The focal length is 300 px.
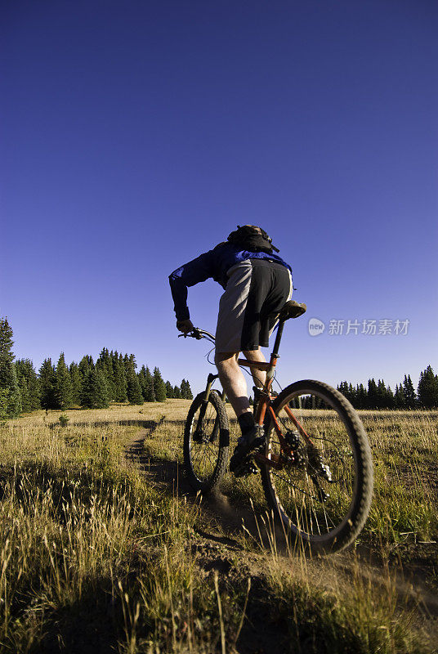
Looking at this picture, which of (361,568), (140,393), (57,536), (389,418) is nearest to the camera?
(361,568)

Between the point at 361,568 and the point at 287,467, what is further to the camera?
the point at 287,467

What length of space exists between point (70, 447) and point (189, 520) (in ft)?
16.6

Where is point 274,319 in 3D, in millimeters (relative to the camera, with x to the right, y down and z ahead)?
(606, -84, 3273)

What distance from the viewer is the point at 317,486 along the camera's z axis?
7.17 ft

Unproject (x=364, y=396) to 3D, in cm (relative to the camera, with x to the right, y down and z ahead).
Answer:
(3796, 1818, 7869)

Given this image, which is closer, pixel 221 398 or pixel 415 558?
pixel 415 558

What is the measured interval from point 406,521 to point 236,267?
2.37 m

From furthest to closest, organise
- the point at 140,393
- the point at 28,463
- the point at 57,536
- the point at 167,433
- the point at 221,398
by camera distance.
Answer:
the point at 140,393 > the point at 167,433 > the point at 28,463 > the point at 221,398 > the point at 57,536

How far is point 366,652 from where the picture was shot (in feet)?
3.61

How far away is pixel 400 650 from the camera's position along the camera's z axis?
3.75ft

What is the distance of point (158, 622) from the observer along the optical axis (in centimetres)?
128

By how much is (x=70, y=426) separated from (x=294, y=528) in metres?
14.6

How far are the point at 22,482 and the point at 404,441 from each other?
6.74 meters

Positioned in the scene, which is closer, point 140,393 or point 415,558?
point 415,558

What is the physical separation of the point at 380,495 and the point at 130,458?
420 centimetres

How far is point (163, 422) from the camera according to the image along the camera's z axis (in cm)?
1525

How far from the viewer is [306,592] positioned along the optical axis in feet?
4.61

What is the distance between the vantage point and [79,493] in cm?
328

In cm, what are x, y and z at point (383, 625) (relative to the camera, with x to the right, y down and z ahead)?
(63, 114, 115)

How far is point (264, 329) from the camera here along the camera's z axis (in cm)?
331

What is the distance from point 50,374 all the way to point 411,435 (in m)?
80.6

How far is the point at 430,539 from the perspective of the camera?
6.73 feet
